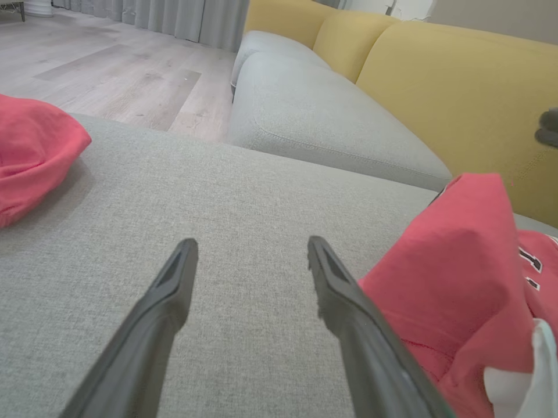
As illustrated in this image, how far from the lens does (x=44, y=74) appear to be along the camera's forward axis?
1.36 m

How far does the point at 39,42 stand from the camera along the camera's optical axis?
175.6 centimetres

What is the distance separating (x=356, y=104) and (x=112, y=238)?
0.92m

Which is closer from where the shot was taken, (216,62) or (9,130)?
(9,130)

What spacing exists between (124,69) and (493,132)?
6.380 ft

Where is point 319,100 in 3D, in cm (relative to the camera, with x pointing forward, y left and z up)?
(86.0, -11.8, 31.7)

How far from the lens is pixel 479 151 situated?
772 millimetres

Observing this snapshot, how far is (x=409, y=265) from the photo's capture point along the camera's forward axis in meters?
0.19

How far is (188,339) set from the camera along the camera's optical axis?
0.17m

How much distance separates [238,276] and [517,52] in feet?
3.14

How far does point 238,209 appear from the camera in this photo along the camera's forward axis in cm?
28.3

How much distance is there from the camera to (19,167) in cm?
18.0

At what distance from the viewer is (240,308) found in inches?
7.72

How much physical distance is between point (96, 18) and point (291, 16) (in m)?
2.12

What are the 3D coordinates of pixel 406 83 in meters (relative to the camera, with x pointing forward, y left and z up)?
(1.161, -0.490, 0.488)

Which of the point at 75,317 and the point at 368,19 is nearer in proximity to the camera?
the point at 75,317

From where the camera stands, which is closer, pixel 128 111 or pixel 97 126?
pixel 97 126
